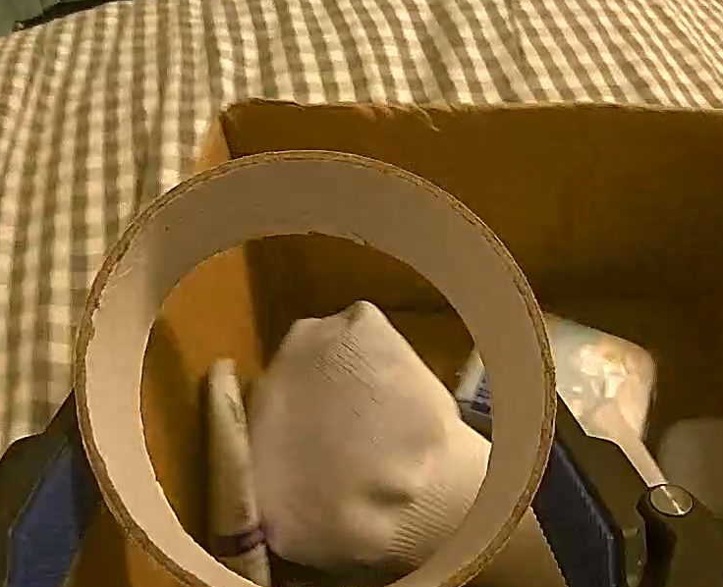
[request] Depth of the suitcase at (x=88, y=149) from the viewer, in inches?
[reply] I can't spot any suitcase.
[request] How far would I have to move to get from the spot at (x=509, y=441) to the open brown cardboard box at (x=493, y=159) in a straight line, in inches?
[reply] 4.7 in.
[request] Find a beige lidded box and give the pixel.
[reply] I don't see a beige lidded box.
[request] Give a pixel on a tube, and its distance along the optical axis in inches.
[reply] (x=230, y=433), 6.7 in
